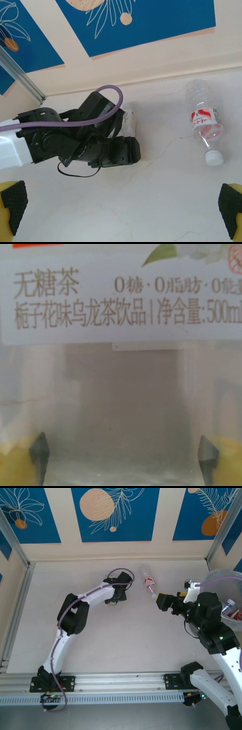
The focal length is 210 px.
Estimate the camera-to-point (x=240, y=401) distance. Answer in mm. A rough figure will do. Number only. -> 92
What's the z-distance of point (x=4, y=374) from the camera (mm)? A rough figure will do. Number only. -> 90
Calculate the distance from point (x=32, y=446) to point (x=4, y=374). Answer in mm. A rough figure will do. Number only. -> 33
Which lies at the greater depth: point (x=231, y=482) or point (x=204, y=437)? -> point (x=204, y=437)
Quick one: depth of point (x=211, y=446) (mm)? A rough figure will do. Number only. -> 82
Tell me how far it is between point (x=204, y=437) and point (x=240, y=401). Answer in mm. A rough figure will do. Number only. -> 23
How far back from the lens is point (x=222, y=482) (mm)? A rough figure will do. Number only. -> 73
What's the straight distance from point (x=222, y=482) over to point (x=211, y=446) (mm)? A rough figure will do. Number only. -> 13
